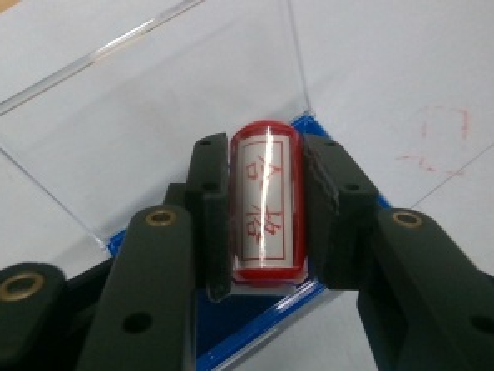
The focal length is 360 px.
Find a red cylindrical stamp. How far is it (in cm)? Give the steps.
Position in the image: (266, 212)
Edges: (263, 121), (270, 284)
Apparent size = sqrt((270 - 263)**2 + (284 - 121)**2) = 163 px
True size ~ 4.7 cm
Distance from the camera = focal length * true size / apparent size = 360 * 4.7 / 163 = 10.4 cm
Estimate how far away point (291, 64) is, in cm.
23.7
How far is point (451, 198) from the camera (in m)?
0.197
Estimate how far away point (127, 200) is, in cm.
21.6
